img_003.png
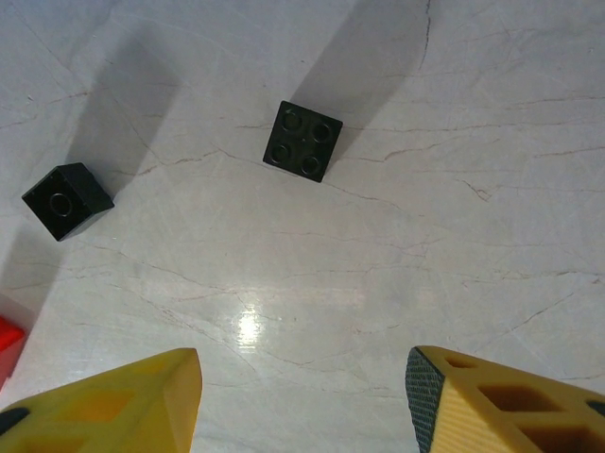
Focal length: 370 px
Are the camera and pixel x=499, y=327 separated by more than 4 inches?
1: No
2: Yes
2

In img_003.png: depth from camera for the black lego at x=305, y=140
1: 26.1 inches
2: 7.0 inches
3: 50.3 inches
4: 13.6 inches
2

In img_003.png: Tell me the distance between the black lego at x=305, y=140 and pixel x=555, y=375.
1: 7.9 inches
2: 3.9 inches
1

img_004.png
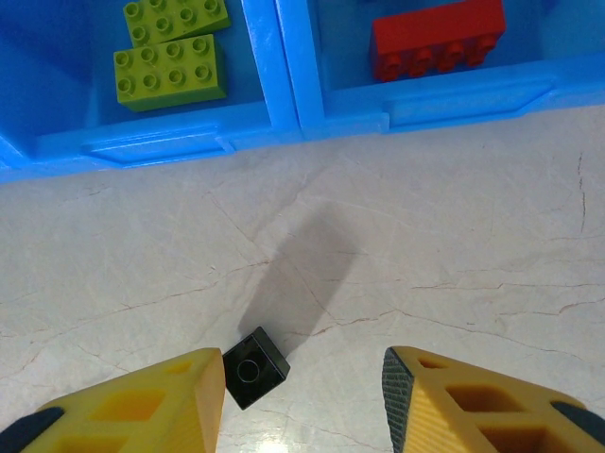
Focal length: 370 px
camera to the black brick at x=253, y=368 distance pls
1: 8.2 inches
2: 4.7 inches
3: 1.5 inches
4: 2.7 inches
1

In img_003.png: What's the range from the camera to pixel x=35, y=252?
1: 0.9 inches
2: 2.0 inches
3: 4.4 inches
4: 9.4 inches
4

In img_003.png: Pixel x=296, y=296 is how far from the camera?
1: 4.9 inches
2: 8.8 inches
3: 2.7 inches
2

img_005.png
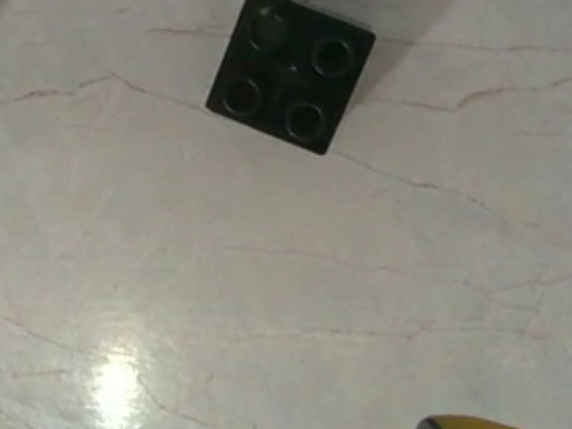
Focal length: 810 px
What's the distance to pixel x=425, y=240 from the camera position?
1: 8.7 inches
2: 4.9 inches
1

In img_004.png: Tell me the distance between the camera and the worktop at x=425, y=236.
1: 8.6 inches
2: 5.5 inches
1

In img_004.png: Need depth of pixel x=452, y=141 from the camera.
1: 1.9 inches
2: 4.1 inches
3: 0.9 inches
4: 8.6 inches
4

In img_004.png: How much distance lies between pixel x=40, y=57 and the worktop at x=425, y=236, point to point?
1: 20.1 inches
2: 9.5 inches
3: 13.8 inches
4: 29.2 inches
2

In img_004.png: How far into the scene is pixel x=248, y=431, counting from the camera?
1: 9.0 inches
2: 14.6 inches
1

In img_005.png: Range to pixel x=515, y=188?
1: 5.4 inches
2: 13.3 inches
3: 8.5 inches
3

